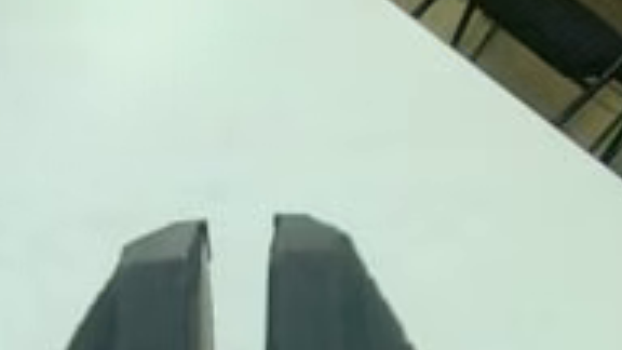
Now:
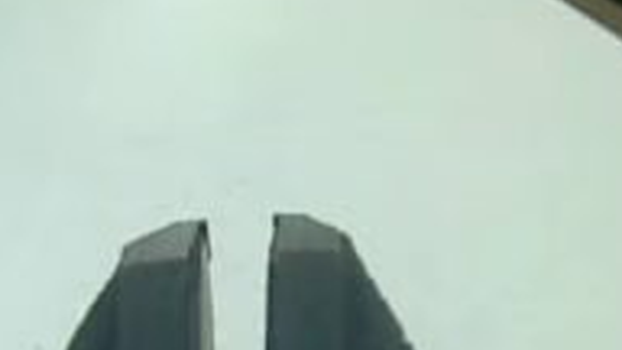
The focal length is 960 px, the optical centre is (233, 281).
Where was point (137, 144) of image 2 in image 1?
[87, 227]
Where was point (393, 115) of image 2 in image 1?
[336, 201]
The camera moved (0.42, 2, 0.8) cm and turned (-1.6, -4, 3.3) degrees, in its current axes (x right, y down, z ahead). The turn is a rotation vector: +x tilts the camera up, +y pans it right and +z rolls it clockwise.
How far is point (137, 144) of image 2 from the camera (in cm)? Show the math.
Same point in image 1: (87, 227)
Lens distortion: small
With the camera's turn undone = (87, 227) rotated by (1.6, 4, -3.3) degrees = (151, 207)
Disparity in y = 207 − 144 = 63 px
Pixels from centre = 207 − 281 = -74 px
Depth = (focal length × move down − pixels from centre × move ahead) ÷ disparity = (960 × 2 − (-74) × 0.8) ÷ 63 = (1920 − (-59.2)) ÷ 63 = 1979.2 ÷ 63 = 31.4 cm
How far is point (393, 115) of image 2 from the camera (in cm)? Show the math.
Same point in image 1: (336, 201)
Lens distortion: small
With the camera's turn undone = (336, 201) rotated by (1.6, 4, -3.3) degrees = (399, 165)
Disparity in y = 165 − 115 = 50 px
Pixels from centre = 165 − 281 = -116 px
Depth = (focal length × move down − pixels from centre × move ahead) ÷ disparity = (960 × 2 − (-116) × 0.8) ÷ 50 = (1920 − (-92.8)) ÷ 50 = 2012.8 ÷ 50 = 40.3 cm
